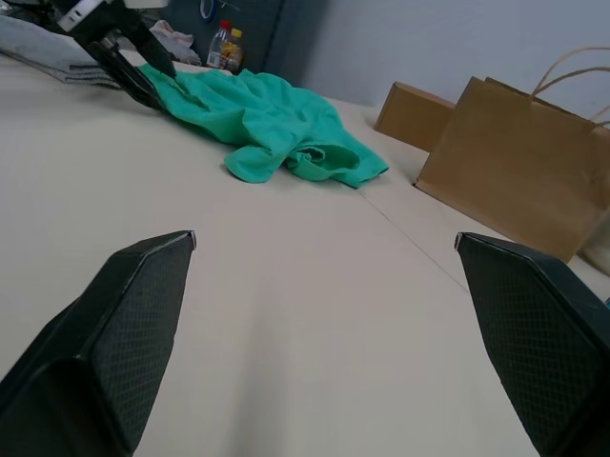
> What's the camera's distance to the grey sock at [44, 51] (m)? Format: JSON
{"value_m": 0.416}
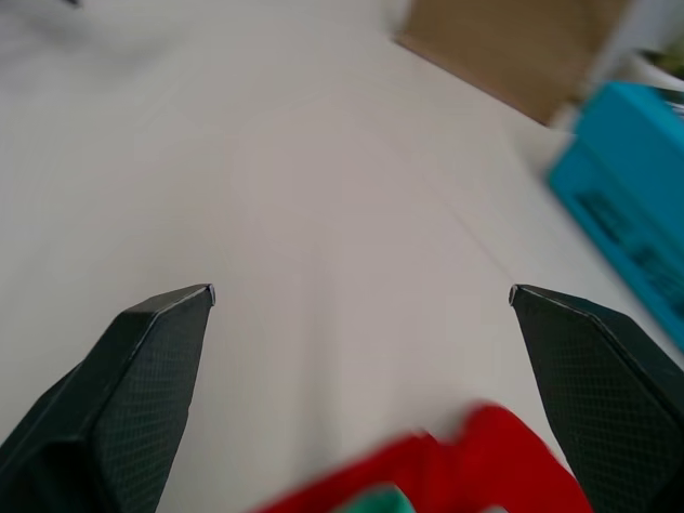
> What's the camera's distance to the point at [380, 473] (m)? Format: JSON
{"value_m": 0.171}
